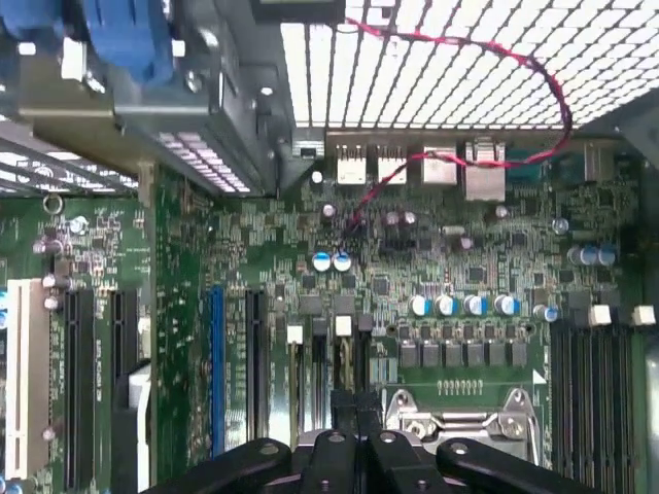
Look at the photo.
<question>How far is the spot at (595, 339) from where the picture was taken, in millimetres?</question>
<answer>Depth: 188 mm.</answer>
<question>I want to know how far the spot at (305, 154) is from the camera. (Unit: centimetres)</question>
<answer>The camera is 17.1 cm from the spot at (305, 154).</answer>
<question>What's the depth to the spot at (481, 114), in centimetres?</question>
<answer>Roughly 14.2 cm.</answer>
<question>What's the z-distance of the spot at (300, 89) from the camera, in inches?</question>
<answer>It's 4.7 in away.</answer>
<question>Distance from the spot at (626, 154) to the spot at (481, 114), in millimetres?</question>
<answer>Looks like 108 mm.</answer>
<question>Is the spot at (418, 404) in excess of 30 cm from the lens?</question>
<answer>no</answer>
